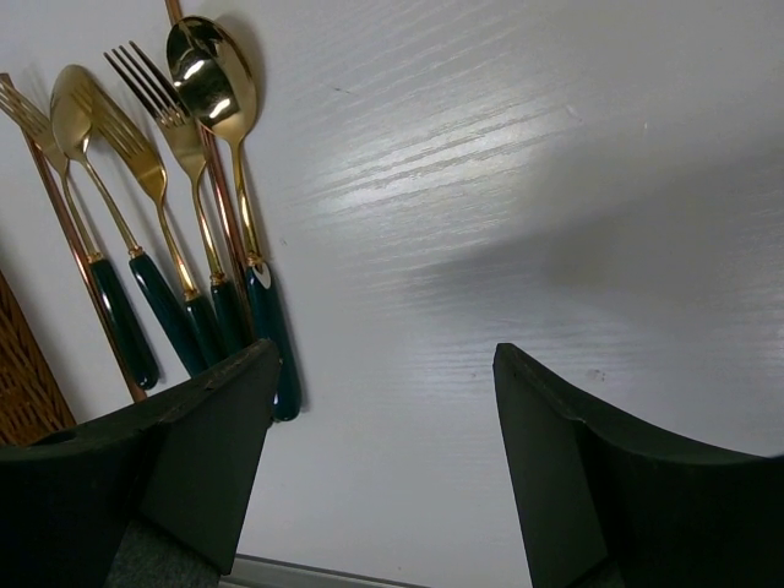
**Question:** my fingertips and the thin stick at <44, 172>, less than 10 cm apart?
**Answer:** No.

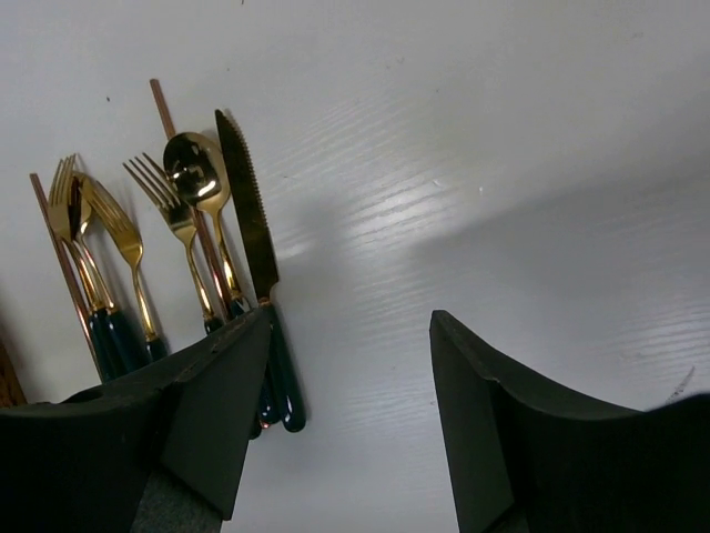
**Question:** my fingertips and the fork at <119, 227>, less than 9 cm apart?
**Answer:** No.

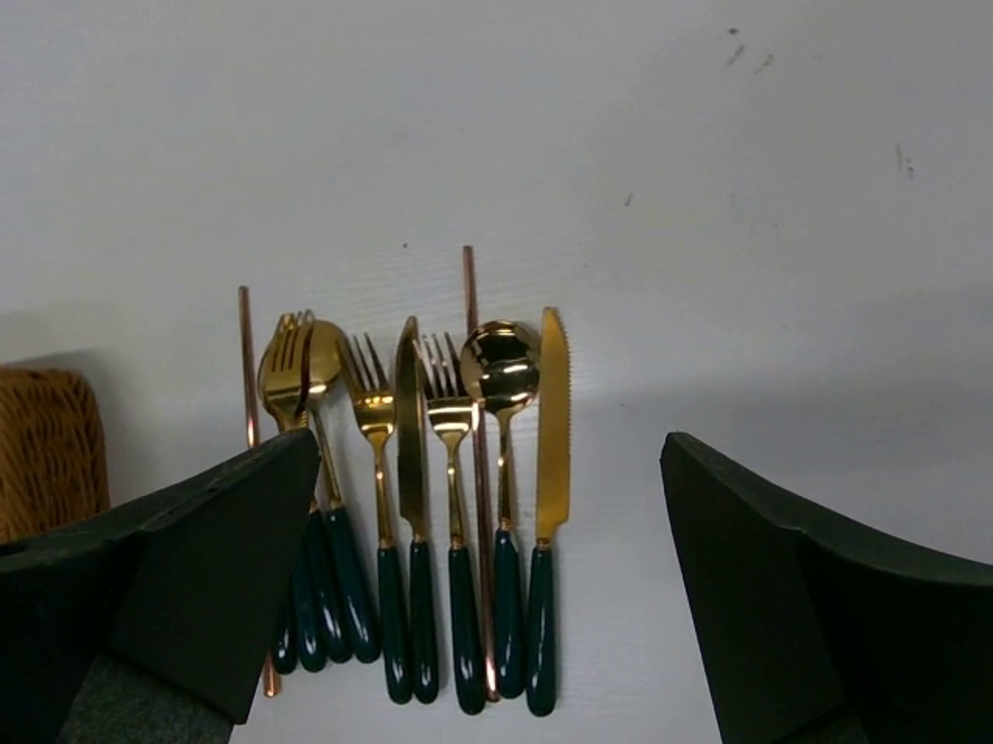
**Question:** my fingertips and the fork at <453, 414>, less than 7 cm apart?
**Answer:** No.

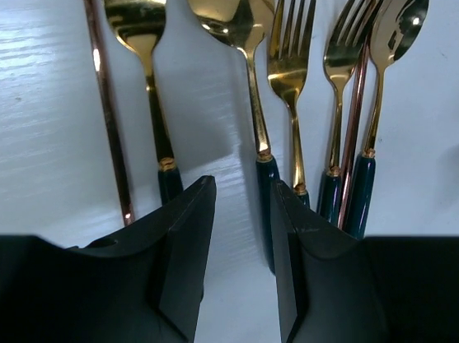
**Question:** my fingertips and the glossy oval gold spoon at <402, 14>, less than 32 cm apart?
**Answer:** Yes.

